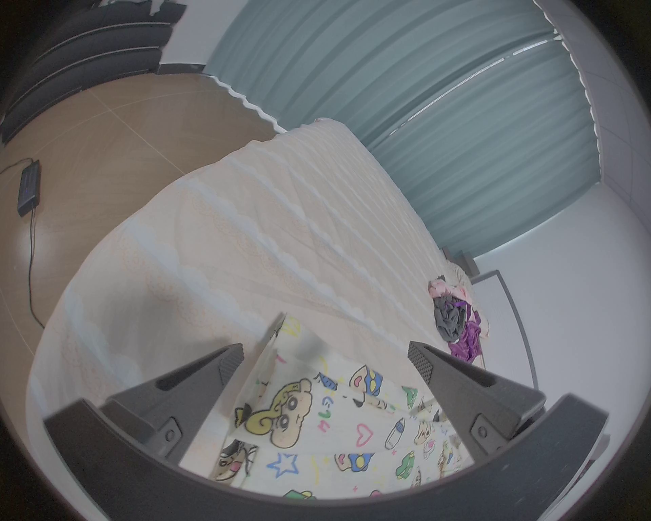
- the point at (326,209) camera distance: 286 millimetres
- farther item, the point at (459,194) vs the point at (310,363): the point at (459,194)
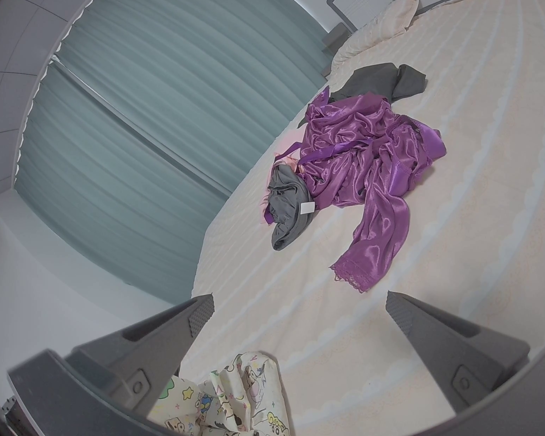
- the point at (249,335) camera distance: 310 millimetres
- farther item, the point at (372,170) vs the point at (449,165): the point at (372,170)
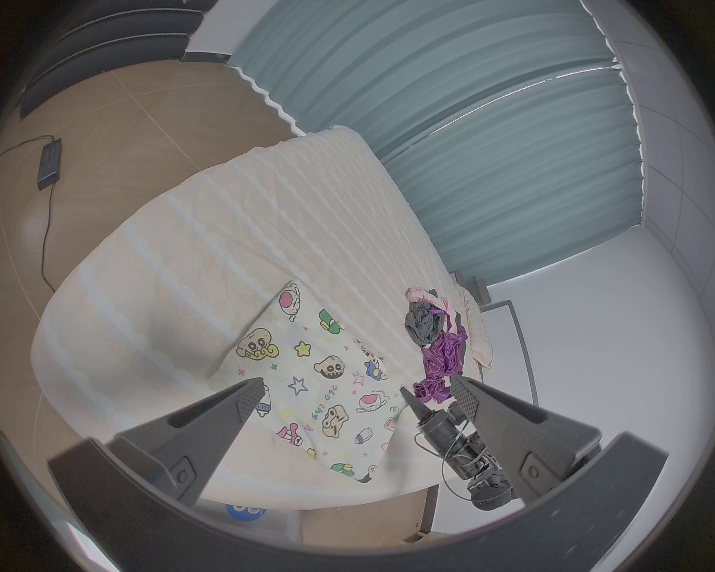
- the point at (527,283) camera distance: 1621 millimetres
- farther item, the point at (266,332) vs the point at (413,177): the point at (413,177)
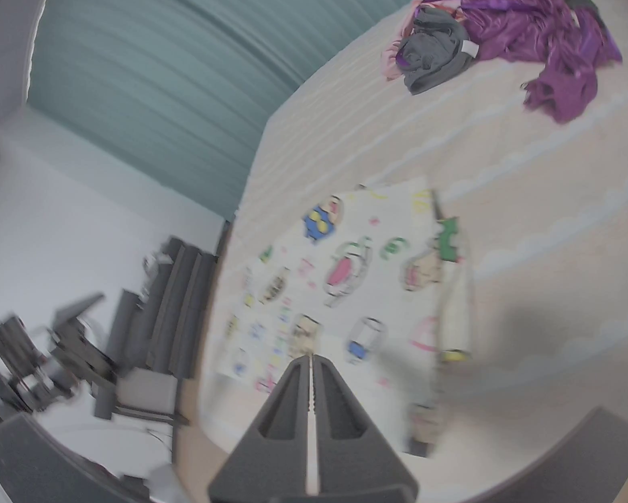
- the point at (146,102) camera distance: 1123 millimetres
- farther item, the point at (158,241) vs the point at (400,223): the point at (158,241)
